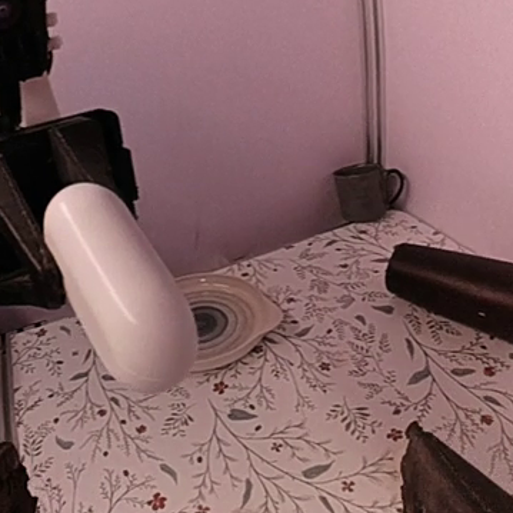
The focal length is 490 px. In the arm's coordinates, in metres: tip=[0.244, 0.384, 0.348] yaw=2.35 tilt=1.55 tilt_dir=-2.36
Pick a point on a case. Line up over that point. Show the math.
Case: at (117, 285)
Spot straight below the gripper: below the image
Offset right in the image ≈ -0.021 m
Offset up in the image ≈ 0.040 m
Image right, in the arm's axes = (cos(yaw), sin(yaw)) = (cos(2.35), sin(2.35)) = (-0.703, 0.711)
Image up, in the arm's axes = (-sin(yaw), cos(yaw)) = (-0.711, -0.703)
Move = offset right × image right + offset up × image up = -0.021 × (-0.703, 0.711) + 0.040 × (-0.711, -0.703) = (-0.014, -0.043) m
New position = tip + move = (0.244, 0.384) + (-0.014, -0.043) = (0.230, 0.341) m
Length of the move = √((-0.014)² + (-0.043)²) = 0.045 m
Lined up before the move (within 0.02 m)? 0.045 ≥ 0.02, so no
